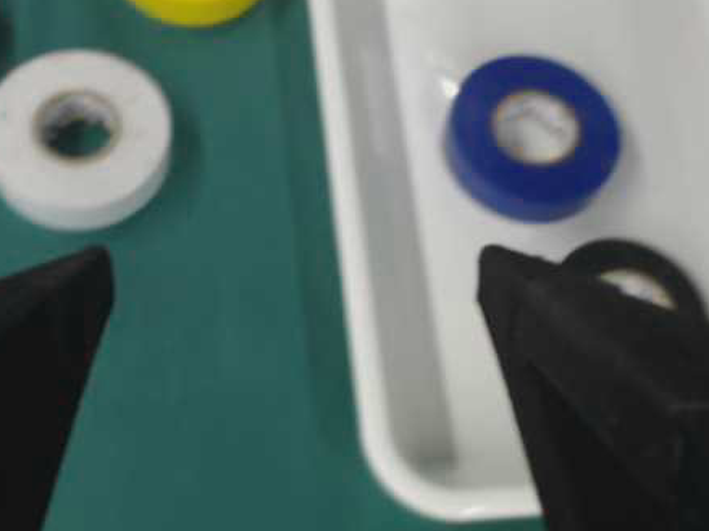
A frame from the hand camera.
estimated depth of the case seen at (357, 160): 411mm
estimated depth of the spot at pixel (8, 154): 406mm
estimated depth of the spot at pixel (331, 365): 408mm
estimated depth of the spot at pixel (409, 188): 446mm
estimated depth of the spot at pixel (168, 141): 425mm
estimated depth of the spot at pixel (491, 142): 437mm
